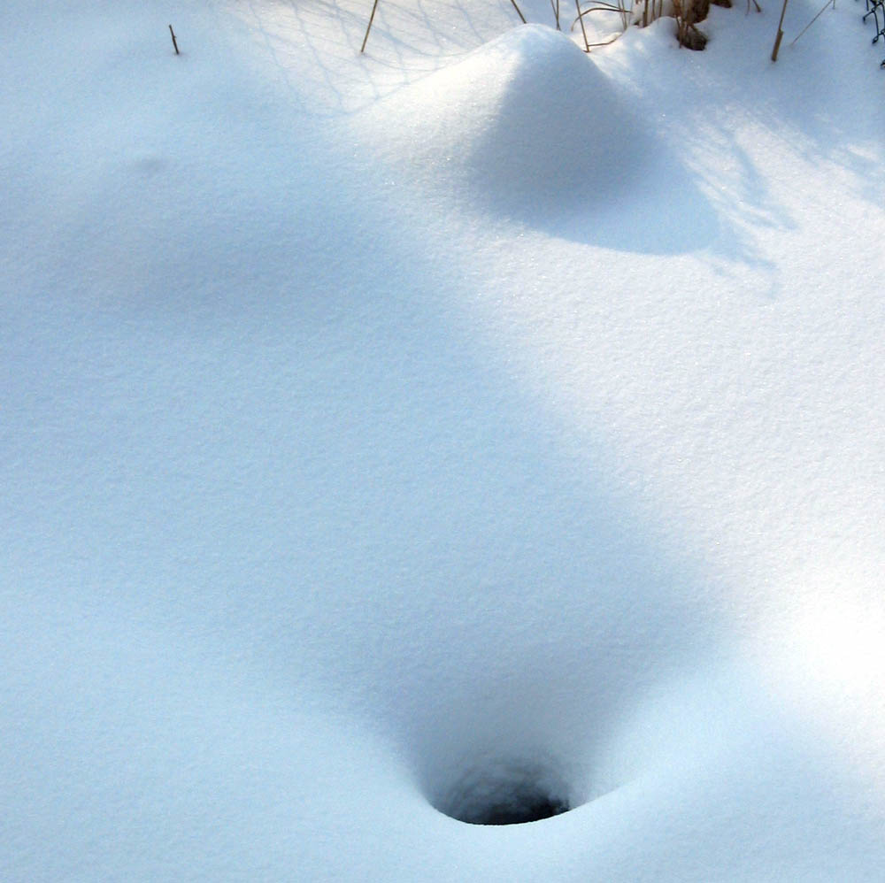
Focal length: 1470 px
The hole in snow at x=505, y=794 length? roughly 15 centimetres
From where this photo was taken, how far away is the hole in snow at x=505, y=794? roughly 172 centimetres
